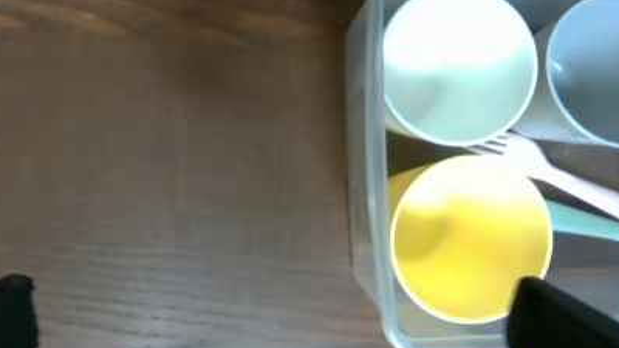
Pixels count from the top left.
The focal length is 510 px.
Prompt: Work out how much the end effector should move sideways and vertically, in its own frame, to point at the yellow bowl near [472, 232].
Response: Right by 10.2 cm, down by 8.9 cm.

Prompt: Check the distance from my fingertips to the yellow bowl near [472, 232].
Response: 19.4 cm.

